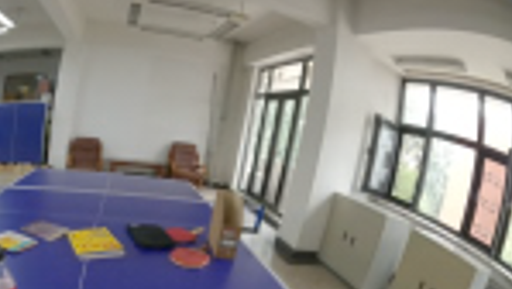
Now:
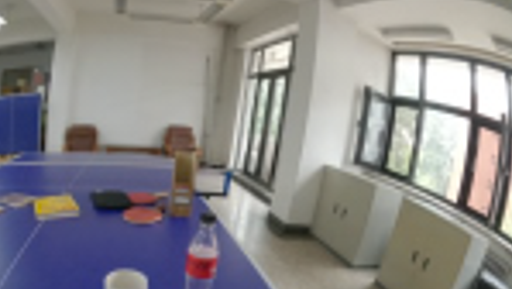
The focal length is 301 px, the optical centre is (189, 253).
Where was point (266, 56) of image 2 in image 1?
[274, 77]
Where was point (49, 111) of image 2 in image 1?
[53, 121]
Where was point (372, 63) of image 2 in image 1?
[383, 90]
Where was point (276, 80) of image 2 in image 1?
[285, 102]
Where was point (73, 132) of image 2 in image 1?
[77, 144]
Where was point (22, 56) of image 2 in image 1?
[26, 62]
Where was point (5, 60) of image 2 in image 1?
[9, 64]
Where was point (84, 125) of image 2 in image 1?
[88, 138]
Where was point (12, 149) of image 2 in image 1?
[13, 158]
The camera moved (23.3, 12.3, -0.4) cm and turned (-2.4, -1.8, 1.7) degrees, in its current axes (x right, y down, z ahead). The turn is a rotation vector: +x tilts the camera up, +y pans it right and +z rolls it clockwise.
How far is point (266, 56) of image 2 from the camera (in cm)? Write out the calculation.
Match in image 1: (274, 77)
Lens distortion: too large to triangulate
Depth by eye ≈ 492.9 cm
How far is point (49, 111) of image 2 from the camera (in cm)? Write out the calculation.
Match in image 1: (53, 121)
Lens distortion: too large to triangulate
Depth by eye ≈ 542.2 cm
